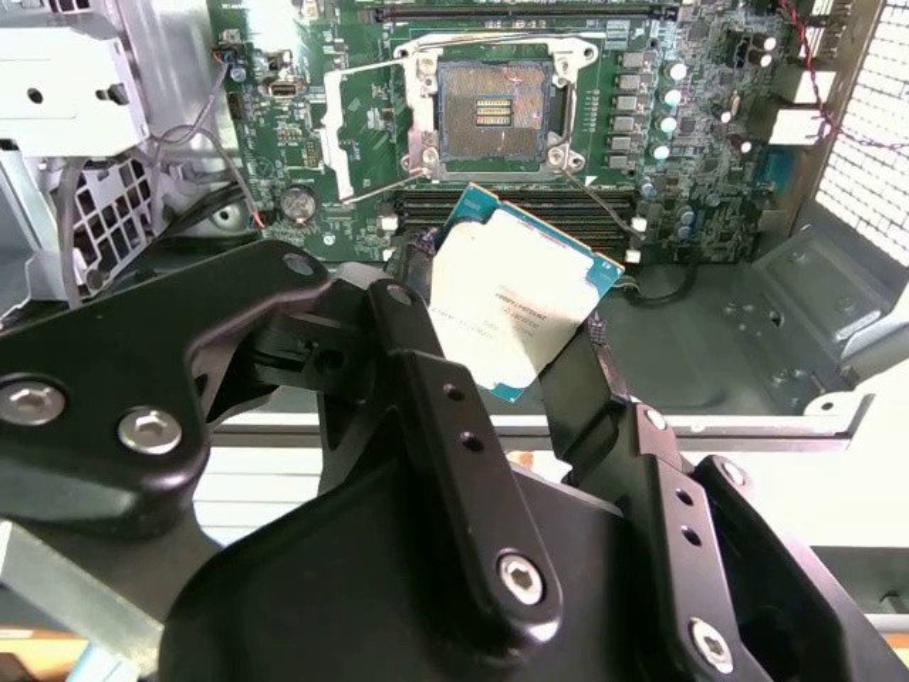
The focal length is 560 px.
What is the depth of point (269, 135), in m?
0.312
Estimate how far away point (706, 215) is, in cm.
33.0
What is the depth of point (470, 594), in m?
0.061
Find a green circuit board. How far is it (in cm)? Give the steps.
Location: (686, 176)
Opposite edges: (237, 131), (744, 131)
Apparent size = 744 - 237 = 507 px
True size ≈ 27.8 cm
Depth = focal length * true size / apparent size = 560 * 27.8 / 507 = 30.7 cm
